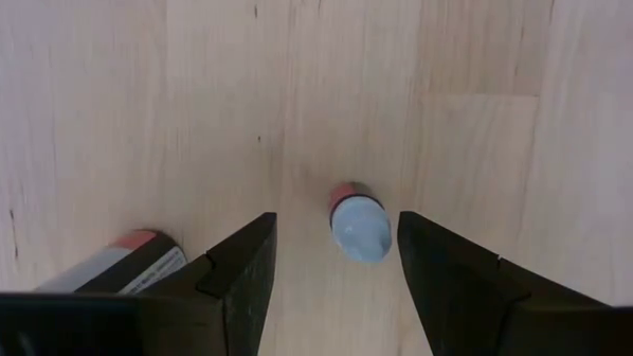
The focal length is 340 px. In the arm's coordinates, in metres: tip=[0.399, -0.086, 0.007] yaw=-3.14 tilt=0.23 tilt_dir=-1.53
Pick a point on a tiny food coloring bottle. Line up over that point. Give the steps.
Tiny food coloring bottle: pixel (359, 224)
Spot straight below the gripper: (325, 217)
Offset right in the image ≈ 0.006 m
Offset up in the image ≈ 0.006 m (measured parallel to the ground, though from here the point appears below the landing spot)
Image right, in the arm's axes = (cos(yaw), sin(yaw)) = (cos(-3.14), sin(-3.14)) = (-1.000, -0.002)
Image up, in the arm's axes = (-sin(yaw), cos(yaw)) = (0.002, -1.000)
Move = offset right * image right + offset up * image up = 0.006 * (-1.000, -0.002) + 0.006 * (0.002, -1.000) = (-0.006, -0.006) m
Target = tip + move = (0.399, -0.086) + (-0.006, -0.006) = (0.393, -0.092) m
Distance to move = sqrt((-0.006)^2 + (-0.006)^2) = 0.008 m
Lined up before the move (within 0.02 m)? 0.008 < 0.02, so yes
